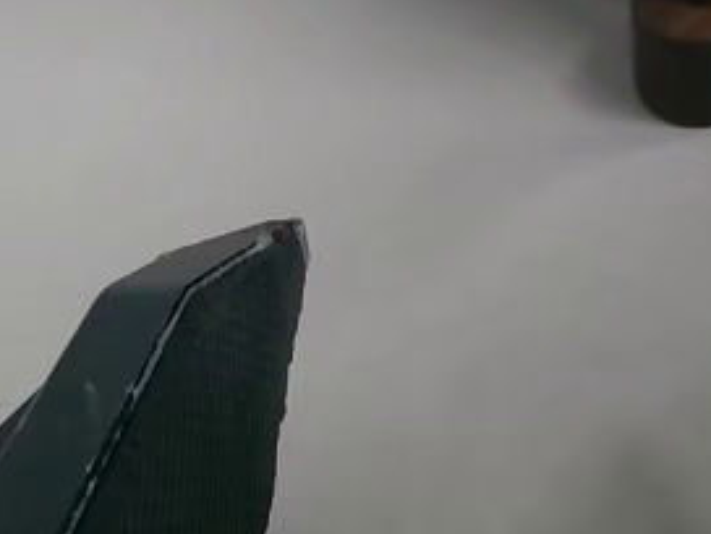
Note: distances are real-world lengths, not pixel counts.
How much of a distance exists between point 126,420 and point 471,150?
12.8 cm

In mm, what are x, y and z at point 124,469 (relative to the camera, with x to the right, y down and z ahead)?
(-14, 12, 68)

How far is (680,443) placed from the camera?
0.134 metres

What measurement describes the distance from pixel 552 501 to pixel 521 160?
0.070 meters

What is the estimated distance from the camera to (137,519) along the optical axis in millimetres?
70

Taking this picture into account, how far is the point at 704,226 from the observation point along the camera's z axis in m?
0.164

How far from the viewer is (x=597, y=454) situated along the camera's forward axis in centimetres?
13.7

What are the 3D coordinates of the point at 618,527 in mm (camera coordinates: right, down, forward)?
(33, 33, 129)

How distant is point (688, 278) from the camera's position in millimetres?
156

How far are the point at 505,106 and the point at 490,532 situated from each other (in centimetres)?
9.0

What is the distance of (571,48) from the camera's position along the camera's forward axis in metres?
0.202

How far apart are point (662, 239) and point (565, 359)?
0.100 ft

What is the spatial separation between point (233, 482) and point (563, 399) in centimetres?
7.0

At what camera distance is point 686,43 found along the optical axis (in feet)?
0.531

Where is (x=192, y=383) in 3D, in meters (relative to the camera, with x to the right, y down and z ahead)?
(-0.011, 0.008, 0.078)

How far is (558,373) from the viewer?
0.483 ft

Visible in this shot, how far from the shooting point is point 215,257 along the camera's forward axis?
0.091m
